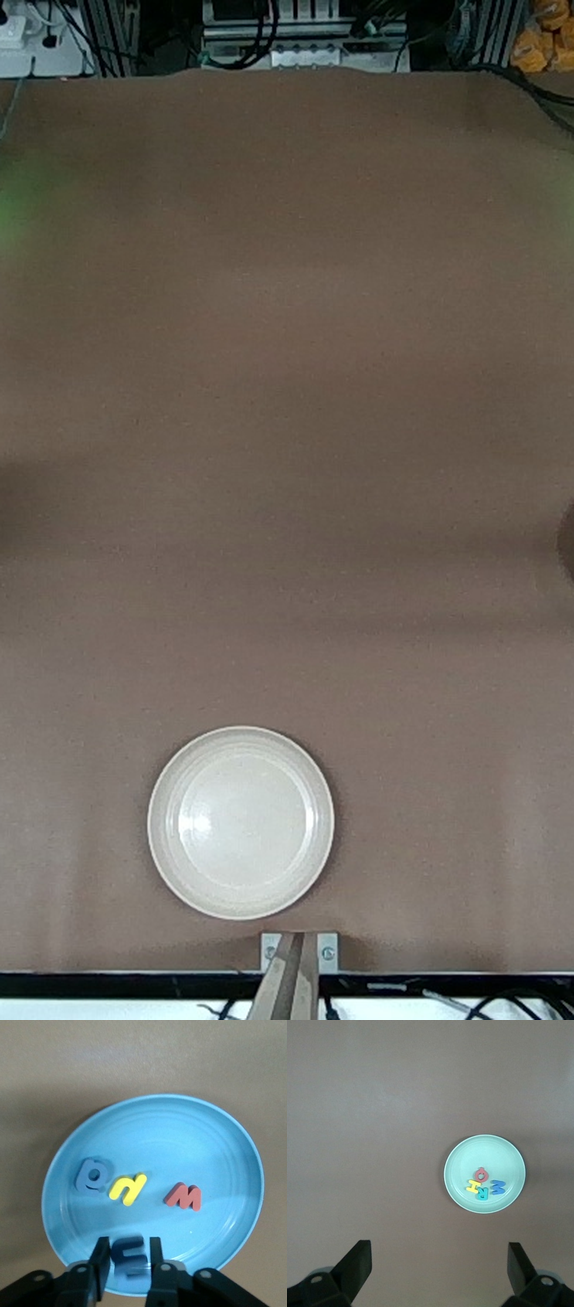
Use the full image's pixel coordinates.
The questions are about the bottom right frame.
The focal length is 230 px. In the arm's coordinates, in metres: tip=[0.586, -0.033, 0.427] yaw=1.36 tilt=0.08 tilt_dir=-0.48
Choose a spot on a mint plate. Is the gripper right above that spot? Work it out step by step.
Mint plate: pixel (459, 1170)
Where the gripper would land: (454, 1163)
Error right in the picture ≈ 0.012 m
Error up in the picture ≈ -0.020 m
Picture right, in the arm's axes = (cos(yaw), sin(yaw)) = (cos(1.36), sin(1.36)) = (0.209, 0.978)
Picture up, in the arm's axes = (-sin(yaw), cos(yaw)) = (-0.978, 0.209)
Move = error right × picture right + error up × picture up = 0.012 × (0.209, 0.978) + (-0.020) × (-0.978, 0.209) = (0.022, 0.008) m
Goal = tip + move = (0.586, -0.033) + (0.022, 0.008) = (0.608, -0.025) m
Distance to move = √(0.022² + 0.008²) = 0.023 m
Lined up (within 0.02 m)? 0.023 ≥ 0.02, so no
